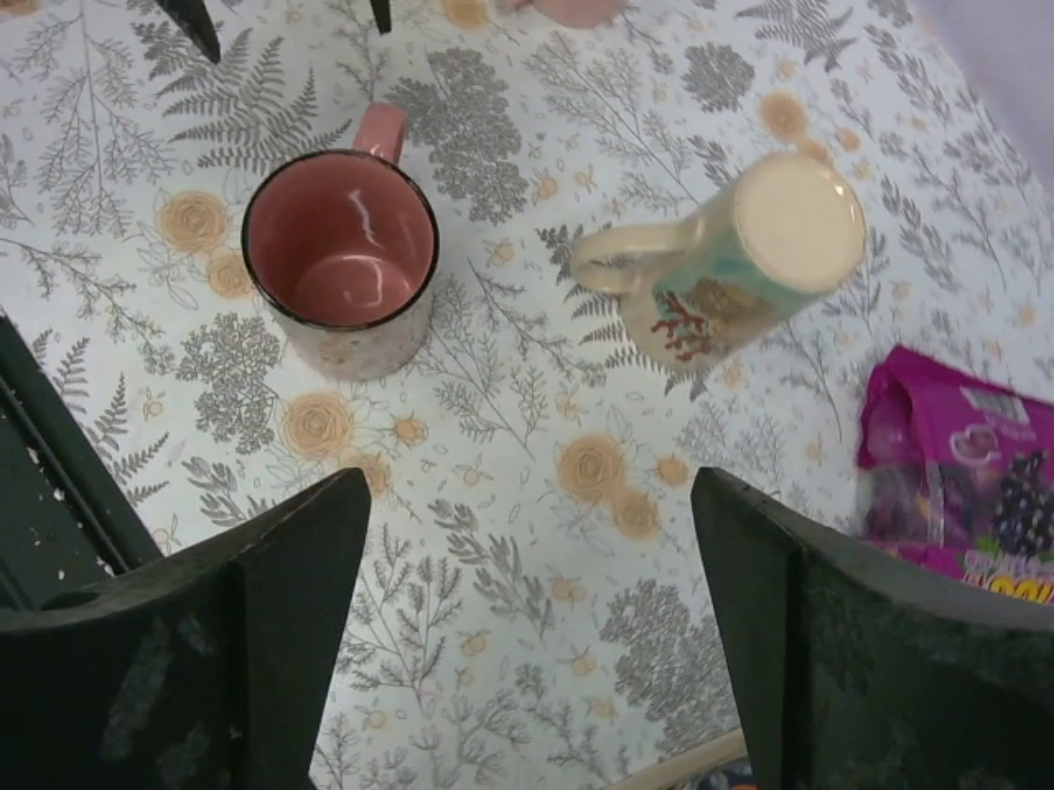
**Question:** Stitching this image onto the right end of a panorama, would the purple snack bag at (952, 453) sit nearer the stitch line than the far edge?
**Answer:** No.

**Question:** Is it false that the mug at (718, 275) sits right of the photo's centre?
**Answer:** No.

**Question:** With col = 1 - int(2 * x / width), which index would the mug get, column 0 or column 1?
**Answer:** Column 0.

